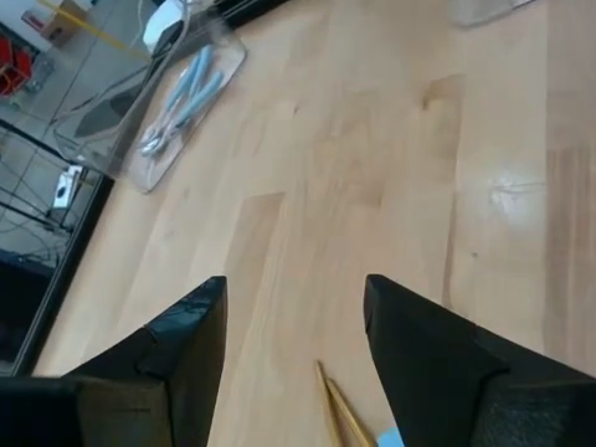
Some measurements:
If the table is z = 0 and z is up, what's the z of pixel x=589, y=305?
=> 0.0 cm
